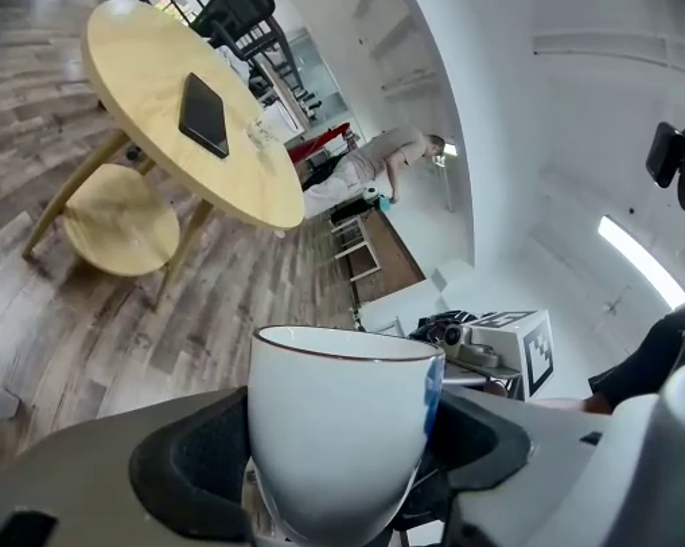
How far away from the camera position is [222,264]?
3.696 ft

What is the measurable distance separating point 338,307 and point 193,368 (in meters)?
2.32

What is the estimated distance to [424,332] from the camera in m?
1.44

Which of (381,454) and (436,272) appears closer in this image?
(381,454)

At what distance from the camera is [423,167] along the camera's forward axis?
4637 mm

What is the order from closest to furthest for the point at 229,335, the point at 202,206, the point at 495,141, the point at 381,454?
the point at 381,454
the point at 202,206
the point at 229,335
the point at 495,141

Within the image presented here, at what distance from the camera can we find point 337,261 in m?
3.94

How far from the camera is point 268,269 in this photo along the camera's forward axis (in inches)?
63.95

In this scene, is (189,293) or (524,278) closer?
(189,293)

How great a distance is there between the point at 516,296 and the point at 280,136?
10.818 ft

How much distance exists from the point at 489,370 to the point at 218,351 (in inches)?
41.79

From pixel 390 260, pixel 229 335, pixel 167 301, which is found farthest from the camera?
pixel 390 260

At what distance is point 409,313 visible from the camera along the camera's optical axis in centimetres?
300.9

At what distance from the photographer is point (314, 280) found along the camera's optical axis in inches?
98.20

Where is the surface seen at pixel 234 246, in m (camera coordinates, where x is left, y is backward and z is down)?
(0.738, -1.304, -0.193)

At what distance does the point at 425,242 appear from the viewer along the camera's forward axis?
3.87 m

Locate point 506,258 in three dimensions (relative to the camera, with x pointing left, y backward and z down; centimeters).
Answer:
(-265.0, -276.7, -28.5)

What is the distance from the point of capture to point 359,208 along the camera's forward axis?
4566 millimetres

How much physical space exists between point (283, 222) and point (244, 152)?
0.455 ft

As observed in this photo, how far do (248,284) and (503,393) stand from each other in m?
1.41

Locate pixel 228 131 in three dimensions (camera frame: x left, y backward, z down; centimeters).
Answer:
(18.2, -26.9, -23.2)

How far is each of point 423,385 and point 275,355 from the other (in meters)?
0.04

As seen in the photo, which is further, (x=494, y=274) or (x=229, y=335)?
(x=494, y=274)
